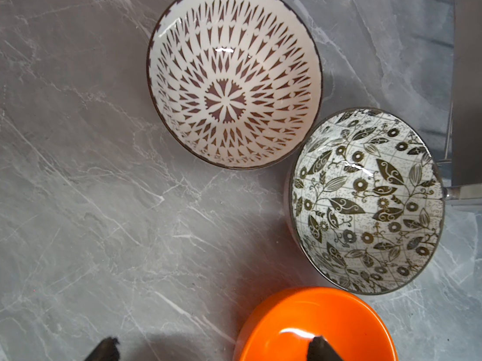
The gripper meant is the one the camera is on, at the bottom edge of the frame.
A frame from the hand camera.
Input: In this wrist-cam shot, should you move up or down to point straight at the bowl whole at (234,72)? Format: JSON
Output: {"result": "up"}
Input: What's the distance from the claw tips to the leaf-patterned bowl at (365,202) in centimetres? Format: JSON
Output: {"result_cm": 19.6}
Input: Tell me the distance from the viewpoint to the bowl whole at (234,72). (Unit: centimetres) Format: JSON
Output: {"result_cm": 22.8}
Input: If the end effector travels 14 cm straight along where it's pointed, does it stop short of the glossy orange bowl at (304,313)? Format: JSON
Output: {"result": false}
